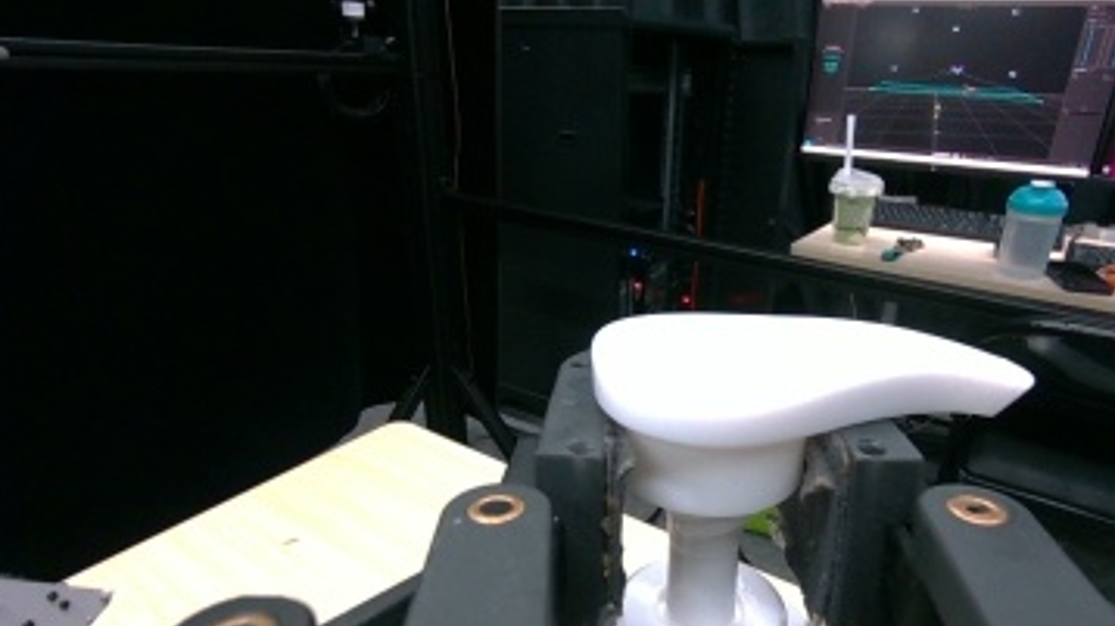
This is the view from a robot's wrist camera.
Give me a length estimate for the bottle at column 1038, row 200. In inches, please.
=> I make the bottle at column 1038, row 200 about 6.1 inches.
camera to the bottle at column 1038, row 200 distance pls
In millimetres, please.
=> Maybe 1087 millimetres.
